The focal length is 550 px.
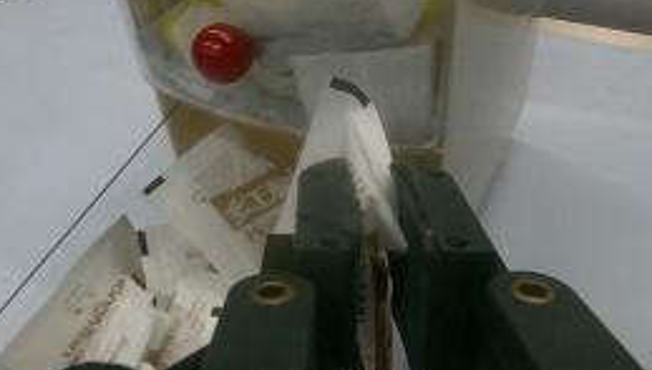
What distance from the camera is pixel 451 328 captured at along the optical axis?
3.06 inches

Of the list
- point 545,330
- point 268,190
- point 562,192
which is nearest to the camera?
point 545,330

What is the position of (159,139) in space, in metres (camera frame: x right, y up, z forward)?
(-0.073, 0.020, 0.238)

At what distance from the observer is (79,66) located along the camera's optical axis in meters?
0.435

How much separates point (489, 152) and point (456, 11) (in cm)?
12.2

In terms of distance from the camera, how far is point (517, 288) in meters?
0.072

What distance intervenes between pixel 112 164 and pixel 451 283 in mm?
306

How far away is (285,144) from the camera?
0.233 m

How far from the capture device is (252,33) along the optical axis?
15.7 centimetres

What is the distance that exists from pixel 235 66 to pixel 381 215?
0.078 metres

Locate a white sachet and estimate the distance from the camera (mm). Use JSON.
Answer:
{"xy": [348, 124], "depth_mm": 116}

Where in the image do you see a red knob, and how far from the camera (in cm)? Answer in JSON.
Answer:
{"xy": [220, 54], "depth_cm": 15.1}

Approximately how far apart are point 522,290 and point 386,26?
89 millimetres

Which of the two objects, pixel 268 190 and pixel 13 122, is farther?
pixel 13 122

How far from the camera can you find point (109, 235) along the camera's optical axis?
20.7cm

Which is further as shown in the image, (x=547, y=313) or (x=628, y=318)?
(x=628, y=318)

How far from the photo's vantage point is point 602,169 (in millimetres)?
304

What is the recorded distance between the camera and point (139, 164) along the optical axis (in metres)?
0.221

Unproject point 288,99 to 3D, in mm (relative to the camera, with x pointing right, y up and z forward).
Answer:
(-12, 27, 169)
